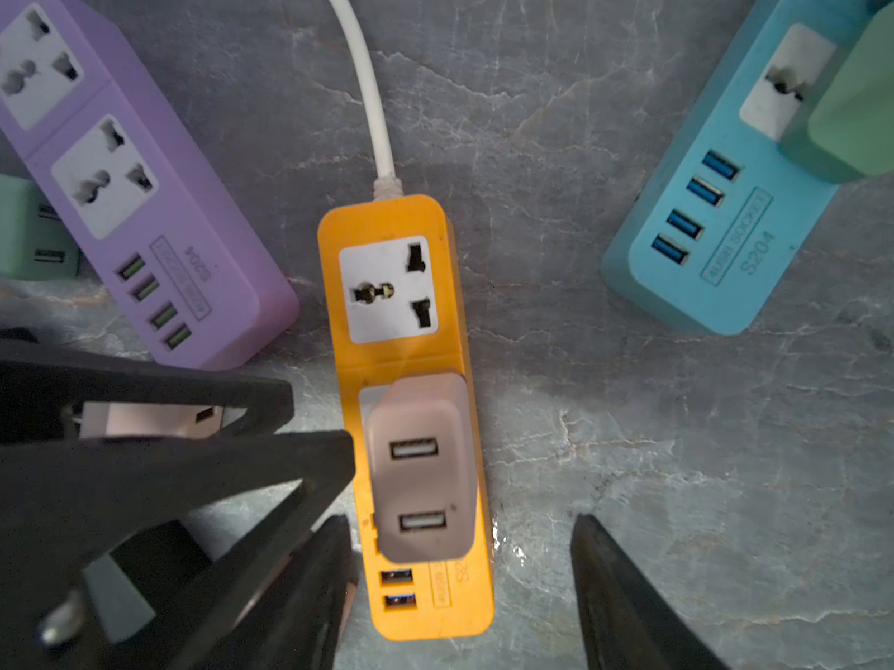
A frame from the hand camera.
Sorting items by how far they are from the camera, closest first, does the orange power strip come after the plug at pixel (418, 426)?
yes
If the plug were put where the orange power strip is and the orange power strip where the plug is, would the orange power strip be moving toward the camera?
yes
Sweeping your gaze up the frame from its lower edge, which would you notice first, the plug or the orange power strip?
the orange power strip
